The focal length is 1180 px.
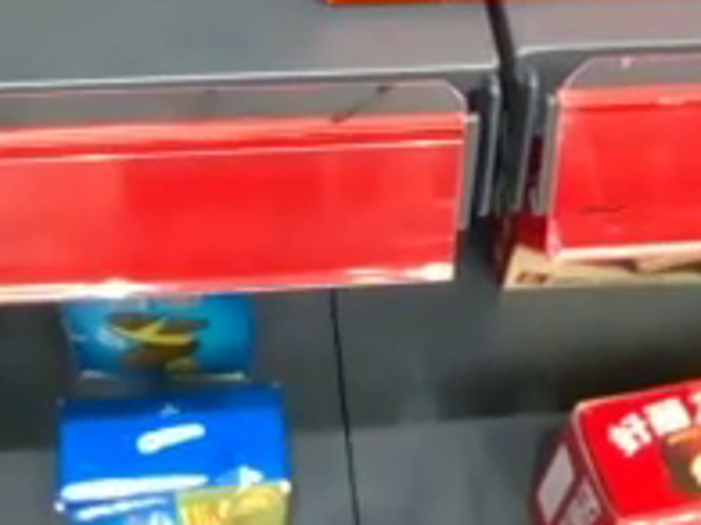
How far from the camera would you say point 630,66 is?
249mm

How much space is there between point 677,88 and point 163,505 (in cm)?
35.2

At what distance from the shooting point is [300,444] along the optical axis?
68.6 cm

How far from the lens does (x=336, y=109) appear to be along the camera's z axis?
252 mm

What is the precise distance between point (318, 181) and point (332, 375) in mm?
458

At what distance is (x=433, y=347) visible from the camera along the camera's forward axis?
718 mm

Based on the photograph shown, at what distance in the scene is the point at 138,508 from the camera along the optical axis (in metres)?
0.534

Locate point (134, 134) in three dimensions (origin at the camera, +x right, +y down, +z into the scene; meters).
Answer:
(-0.045, -0.027, 0.245)

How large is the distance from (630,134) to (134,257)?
4.42 inches

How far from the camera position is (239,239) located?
0.263 meters

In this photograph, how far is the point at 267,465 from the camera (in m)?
0.530

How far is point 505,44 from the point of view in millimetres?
259

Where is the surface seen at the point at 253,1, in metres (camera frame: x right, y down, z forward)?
(-0.022, -0.058, 0.260)

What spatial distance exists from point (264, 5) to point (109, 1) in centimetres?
3.4

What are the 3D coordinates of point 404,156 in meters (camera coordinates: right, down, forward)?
(0.012, -0.023, 0.254)

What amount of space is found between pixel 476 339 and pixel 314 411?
10.9cm

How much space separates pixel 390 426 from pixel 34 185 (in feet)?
1.539

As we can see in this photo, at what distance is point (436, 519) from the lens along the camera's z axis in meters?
0.668
